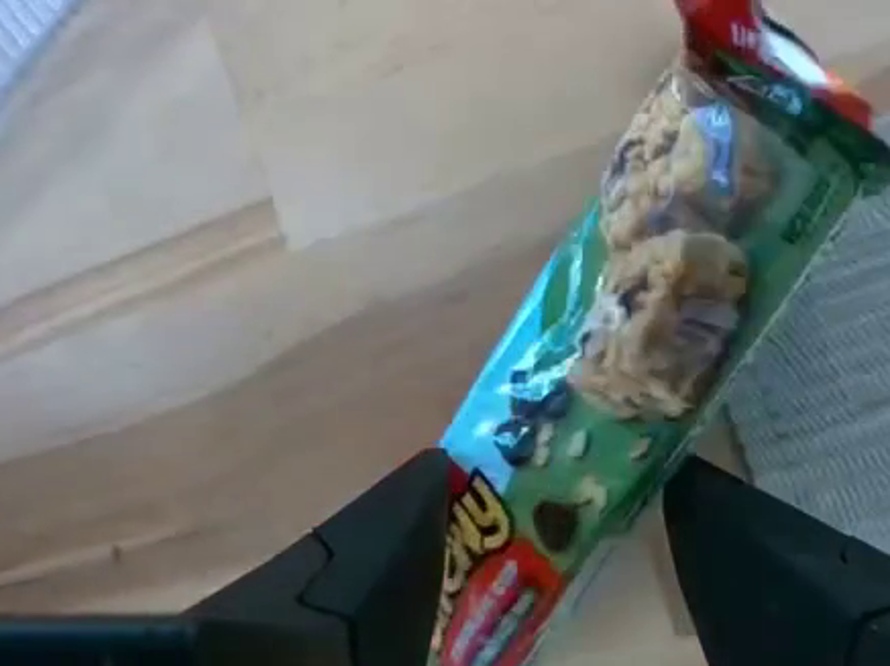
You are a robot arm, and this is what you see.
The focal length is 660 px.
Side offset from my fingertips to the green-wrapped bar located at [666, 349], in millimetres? Right: 11 mm.
